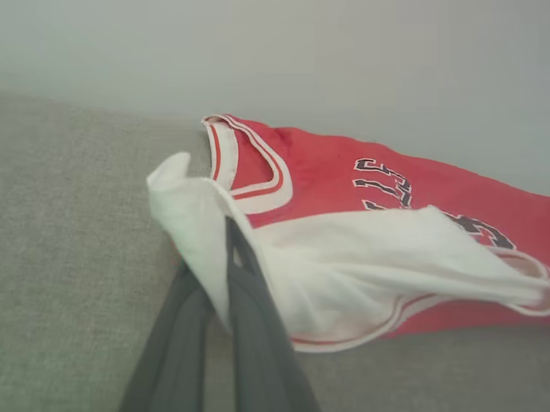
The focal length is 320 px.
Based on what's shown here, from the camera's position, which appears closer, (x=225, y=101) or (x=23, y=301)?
(x=23, y=301)

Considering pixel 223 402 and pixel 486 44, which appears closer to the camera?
pixel 223 402

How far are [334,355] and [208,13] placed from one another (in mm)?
401

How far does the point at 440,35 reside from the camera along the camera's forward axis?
1.448 ft

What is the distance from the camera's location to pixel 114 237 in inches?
6.80

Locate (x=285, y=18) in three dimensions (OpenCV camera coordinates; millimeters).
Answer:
(13, -239, 398)

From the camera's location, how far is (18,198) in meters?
0.17

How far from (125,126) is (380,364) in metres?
0.26

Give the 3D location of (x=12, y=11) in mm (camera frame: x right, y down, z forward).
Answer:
(-327, -246, 337)

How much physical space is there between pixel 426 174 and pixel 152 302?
1.084ft

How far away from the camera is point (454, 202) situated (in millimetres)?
349

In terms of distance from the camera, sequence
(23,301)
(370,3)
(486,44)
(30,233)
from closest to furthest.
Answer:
(23,301)
(30,233)
(370,3)
(486,44)

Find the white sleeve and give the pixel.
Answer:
(335, 264)

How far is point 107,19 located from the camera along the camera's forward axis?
36.8 cm

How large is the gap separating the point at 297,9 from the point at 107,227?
1.185 ft

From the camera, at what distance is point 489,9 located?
1.393 ft

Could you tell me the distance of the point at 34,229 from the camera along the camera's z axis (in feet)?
0.52

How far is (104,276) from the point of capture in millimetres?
154
